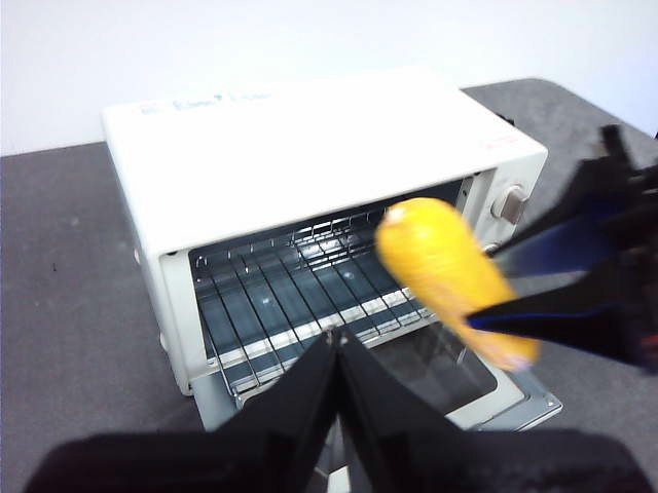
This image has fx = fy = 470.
**If the end effector travels 20 cm straight along where it's pointed, does it stop short of the corn located at [447, 271]?**
no

**Within 2.8 cm, is the end effector aimed at the corn located at [447, 271]?**
no

